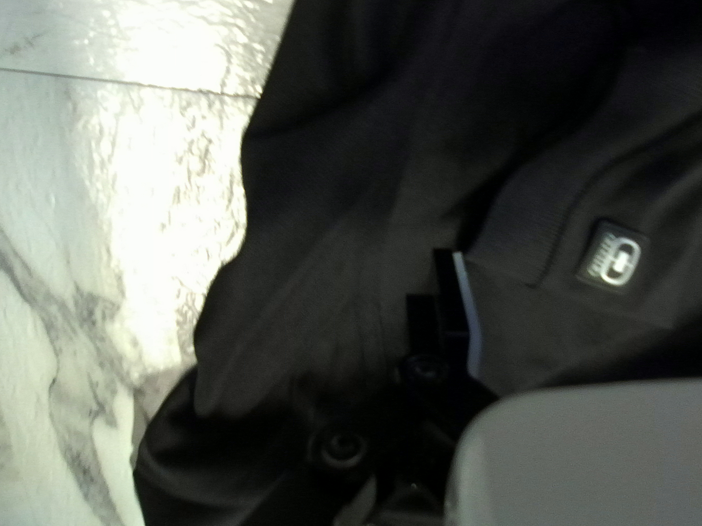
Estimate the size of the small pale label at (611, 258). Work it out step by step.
Real size ≈ 2.2 cm
Edges: (599, 287), (624, 228)
Apparent size = √((624 - 599)² + (287 - 228)²) = 64 px
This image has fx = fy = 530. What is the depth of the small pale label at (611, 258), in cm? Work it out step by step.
Depth = focal length · real size / apparent size = 530 · 2.2 / 64 = 18.2 cm
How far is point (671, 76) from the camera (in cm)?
13.1
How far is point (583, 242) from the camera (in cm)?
18.1
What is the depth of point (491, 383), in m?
0.221
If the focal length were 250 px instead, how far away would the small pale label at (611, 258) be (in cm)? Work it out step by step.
Depth = focal length · real size / apparent size = 250 · 2.2 / 64 = 8.6 cm
